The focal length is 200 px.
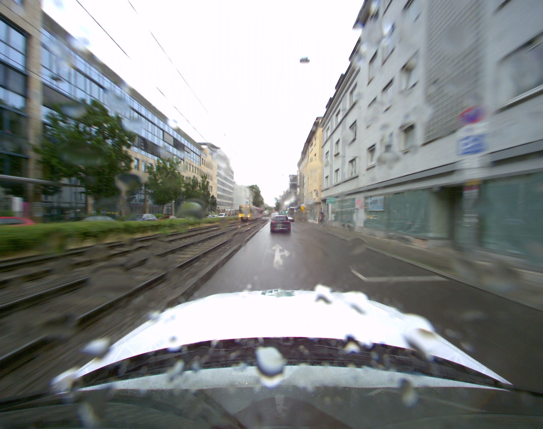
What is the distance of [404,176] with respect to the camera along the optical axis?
975 centimetres

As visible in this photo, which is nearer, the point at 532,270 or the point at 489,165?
the point at 532,270

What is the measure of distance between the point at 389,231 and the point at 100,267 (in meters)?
12.4

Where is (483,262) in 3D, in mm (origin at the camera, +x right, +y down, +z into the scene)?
(5898, 1381, 5746)

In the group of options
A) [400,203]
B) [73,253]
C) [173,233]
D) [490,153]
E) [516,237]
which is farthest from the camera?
[173,233]

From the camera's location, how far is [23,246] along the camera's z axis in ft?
23.0

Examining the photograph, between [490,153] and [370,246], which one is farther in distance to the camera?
[370,246]

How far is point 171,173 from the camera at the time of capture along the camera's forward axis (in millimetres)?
31325

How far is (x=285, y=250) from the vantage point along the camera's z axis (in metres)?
8.70

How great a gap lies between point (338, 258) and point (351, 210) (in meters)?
10.6

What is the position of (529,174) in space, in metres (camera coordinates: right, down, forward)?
(6.29, -0.96, 5.03)

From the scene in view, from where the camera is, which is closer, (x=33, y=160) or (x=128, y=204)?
(x=33, y=160)

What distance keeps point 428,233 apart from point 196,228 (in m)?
18.5

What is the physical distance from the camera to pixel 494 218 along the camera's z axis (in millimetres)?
5869

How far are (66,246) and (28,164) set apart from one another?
51.1 ft

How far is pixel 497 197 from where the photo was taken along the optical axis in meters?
5.78

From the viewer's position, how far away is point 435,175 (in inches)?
313

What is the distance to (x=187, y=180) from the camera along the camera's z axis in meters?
41.1

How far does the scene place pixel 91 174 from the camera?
64.8 feet

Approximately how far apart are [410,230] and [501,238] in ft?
12.3

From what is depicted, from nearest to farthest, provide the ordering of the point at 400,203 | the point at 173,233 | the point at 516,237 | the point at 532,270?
the point at 532,270 → the point at 516,237 → the point at 400,203 → the point at 173,233

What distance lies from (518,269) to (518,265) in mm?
272

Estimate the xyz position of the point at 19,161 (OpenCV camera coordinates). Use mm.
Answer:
(-21447, -4268, 17058)
